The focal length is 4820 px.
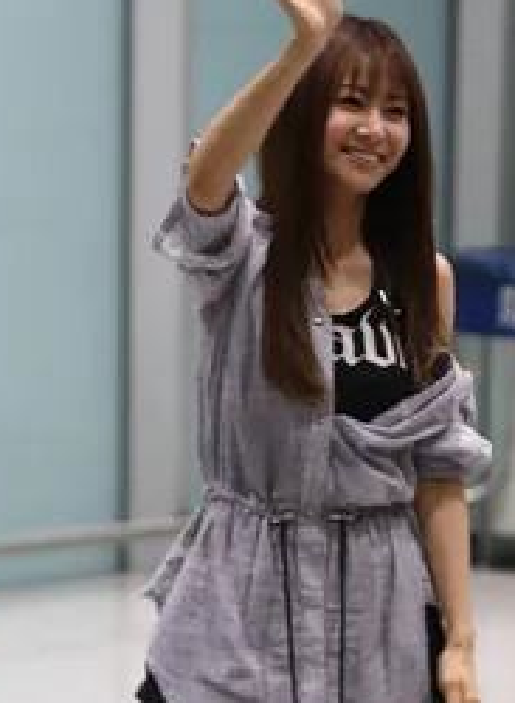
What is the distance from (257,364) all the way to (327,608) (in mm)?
312

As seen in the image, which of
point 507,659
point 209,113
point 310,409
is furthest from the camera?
point 209,113

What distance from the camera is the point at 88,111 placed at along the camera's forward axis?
15.2 m

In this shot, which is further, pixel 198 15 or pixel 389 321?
pixel 198 15

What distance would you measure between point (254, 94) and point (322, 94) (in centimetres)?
26

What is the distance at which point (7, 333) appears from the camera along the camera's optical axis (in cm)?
1486

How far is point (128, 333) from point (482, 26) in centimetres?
232

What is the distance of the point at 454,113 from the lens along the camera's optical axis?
681 inches

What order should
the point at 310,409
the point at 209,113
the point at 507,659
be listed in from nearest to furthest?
1. the point at 310,409
2. the point at 507,659
3. the point at 209,113

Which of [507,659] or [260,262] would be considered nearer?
[260,262]

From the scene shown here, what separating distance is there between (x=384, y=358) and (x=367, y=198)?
21cm

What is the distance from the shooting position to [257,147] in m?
5.79

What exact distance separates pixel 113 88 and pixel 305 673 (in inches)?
375

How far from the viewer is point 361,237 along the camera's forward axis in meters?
6.06

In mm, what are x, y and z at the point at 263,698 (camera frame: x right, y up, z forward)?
(7, -422, 5841)

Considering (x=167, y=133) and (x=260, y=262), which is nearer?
(x=260, y=262)

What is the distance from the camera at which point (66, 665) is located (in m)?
13.0

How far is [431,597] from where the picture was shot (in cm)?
605

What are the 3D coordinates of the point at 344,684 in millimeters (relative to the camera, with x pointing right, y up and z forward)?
(107, -407, 5883)

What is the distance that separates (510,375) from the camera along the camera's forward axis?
1597cm

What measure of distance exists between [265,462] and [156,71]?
372 inches

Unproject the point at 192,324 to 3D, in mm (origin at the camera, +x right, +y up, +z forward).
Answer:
(-208, 86, 15536)

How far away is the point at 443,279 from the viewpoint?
241 inches
